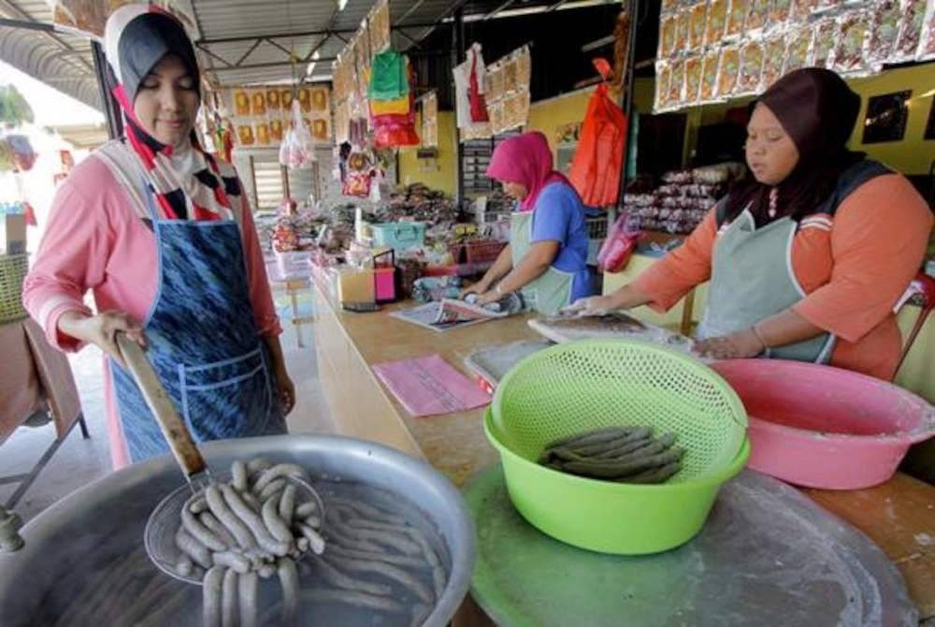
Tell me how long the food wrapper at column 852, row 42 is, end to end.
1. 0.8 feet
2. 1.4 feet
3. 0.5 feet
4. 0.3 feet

3

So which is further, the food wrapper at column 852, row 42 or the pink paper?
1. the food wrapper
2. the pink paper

1

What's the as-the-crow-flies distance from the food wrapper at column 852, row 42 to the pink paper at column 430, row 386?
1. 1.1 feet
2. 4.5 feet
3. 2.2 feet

2

